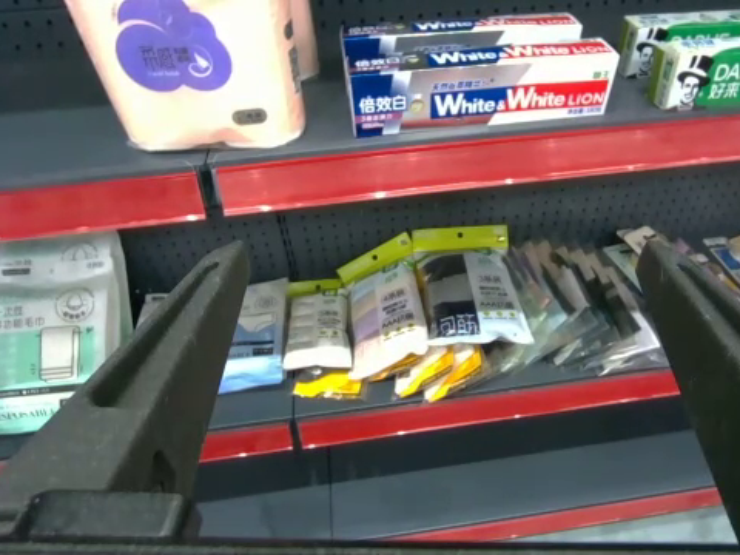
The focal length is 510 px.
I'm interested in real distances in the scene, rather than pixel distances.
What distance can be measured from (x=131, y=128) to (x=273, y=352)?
38.8 centimetres

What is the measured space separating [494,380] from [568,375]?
0.334 feet

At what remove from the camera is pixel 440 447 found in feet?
3.340

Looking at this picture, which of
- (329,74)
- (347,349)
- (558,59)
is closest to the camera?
(558,59)

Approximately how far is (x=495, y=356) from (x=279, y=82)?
0.456 metres

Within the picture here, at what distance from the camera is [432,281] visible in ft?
2.433

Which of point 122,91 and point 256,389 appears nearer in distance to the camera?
point 122,91

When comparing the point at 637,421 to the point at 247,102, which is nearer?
the point at 247,102

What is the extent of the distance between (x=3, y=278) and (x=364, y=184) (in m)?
0.627

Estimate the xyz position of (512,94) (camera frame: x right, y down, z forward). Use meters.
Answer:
(0.118, -0.152, 0.416)

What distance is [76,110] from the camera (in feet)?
1.682

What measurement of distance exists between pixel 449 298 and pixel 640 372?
279 millimetres

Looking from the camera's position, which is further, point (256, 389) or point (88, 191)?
point (256, 389)

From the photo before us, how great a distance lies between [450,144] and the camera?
42.0cm

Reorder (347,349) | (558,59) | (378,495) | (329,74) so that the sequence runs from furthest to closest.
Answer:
(378,495)
(347,349)
(329,74)
(558,59)

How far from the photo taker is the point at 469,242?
2.587 feet

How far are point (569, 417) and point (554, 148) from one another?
755 mm

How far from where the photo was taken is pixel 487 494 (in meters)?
0.948

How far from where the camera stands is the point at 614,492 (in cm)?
90.4

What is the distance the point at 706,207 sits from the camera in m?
0.864

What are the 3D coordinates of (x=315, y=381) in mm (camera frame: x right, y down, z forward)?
(-79, 150, 739)

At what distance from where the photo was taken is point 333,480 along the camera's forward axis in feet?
3.309

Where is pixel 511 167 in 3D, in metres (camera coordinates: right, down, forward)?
(0.120, -0.094, 0.428)
